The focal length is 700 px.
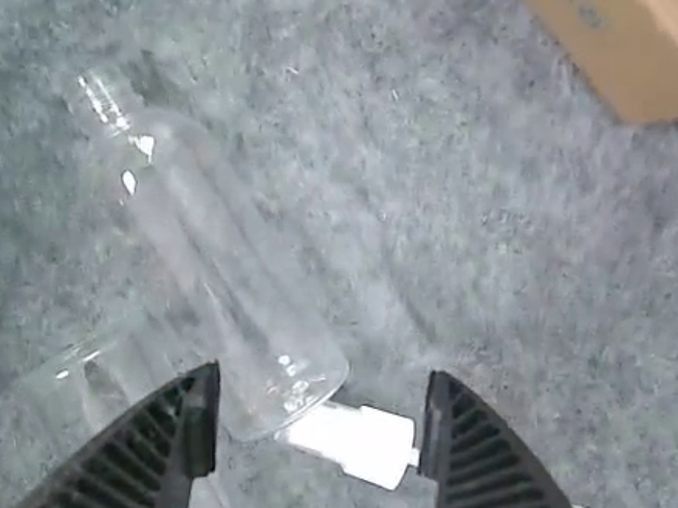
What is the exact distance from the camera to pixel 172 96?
0.724 ft

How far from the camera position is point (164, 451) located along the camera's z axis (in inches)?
4.21

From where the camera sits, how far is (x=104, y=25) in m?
0.218

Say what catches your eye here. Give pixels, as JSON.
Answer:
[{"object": "topless clear bottle", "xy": [203, 291]}]

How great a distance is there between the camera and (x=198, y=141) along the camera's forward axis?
0.222 m

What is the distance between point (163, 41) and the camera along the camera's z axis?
0.721 feet

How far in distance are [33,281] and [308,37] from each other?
0.117 metres

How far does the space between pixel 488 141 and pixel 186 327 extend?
0.380ft

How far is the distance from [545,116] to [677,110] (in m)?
0.041

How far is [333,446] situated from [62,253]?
0.107m

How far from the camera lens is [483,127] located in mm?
232

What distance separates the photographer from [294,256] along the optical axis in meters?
0.227

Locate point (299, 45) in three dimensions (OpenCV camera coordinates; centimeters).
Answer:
(-1.3, -6.6, 22.4)

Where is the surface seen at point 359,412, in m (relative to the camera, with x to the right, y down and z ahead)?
(0.007, 0.052, 0.227)

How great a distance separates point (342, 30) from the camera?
225 millimetres
